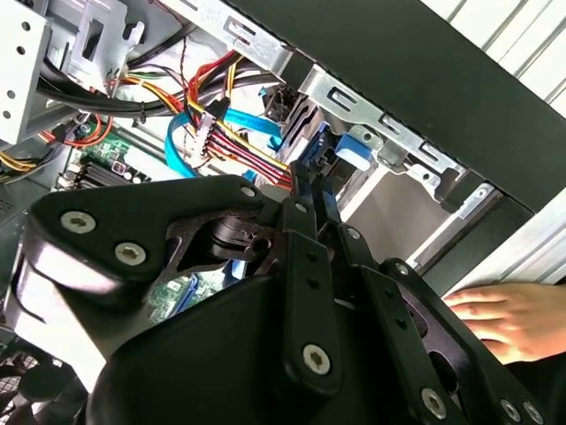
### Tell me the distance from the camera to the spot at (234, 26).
Around 129 millimeters.

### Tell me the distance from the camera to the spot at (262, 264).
Around 108 millimeters.

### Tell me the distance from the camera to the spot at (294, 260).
Around 88 millimeters.

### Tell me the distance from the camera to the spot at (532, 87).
Around 301 millimeters.

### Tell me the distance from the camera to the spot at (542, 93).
Around 304 millimeters.

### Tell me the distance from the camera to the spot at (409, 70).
Around 132 millimeters.

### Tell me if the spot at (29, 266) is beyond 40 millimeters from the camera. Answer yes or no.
Yes.

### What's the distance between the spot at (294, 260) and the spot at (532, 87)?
Around 326 millimeters.

